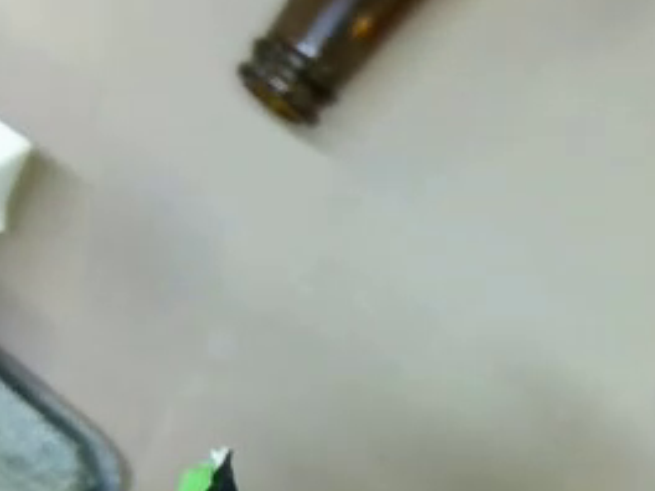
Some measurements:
[INFO] the spot at pixel column 636, row 380 observed depth: 24.9 centimetres
[INFO] camera depth of the spot at pixel column 184, row 338: 25.3 centimetres
[INFO] point-to-point distance the spot at pixel column 460, row 432–the spot at pixel column 636, row 380: 5.4 centimetres
[INFO] the spot at pixel column 586, row 112 camera distance: 25.8 centimetres
[INFO] lens-to-spot at pixel column 460, row 432 distance: 24.9 centimetres
